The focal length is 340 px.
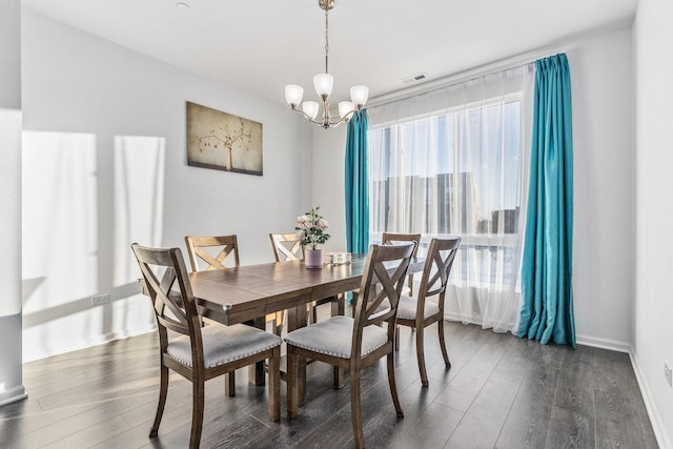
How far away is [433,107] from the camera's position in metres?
3.87

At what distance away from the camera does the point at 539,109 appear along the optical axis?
310 centimetres

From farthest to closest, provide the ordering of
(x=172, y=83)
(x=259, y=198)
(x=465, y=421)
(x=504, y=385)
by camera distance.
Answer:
(x=259, y=198)
(x=172, y=83)
(x=504, y=385)
(x=465, y=421)

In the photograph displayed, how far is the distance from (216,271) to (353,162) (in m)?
2.75

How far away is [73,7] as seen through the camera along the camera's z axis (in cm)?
257

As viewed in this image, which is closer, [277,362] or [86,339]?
[277,362]

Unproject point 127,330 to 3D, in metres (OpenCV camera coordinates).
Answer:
(-1.99, 1.01, 3.19)

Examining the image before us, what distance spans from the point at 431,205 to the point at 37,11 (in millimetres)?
3950

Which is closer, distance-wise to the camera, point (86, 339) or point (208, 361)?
point (208, 361)

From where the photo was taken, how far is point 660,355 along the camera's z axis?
176 centimetres

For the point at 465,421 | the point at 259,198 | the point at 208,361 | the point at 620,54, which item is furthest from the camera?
the point at 259,198

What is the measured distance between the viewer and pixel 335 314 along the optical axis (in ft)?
8.39

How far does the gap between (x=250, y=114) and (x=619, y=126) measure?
3.82 m

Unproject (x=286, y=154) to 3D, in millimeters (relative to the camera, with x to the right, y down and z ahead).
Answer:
(-715, -1009, 4797)

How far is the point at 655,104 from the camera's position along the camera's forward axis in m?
1.92

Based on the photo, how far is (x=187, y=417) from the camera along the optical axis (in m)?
1.86

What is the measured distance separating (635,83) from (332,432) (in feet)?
10.9

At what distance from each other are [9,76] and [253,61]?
6.35ft

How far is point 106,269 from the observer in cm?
305

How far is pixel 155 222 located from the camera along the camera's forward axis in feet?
11.1

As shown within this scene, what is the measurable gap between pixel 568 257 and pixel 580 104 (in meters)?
1.35

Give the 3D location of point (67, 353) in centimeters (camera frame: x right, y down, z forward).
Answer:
(-222, 107, 277)

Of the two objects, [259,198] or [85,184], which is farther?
[259,198]
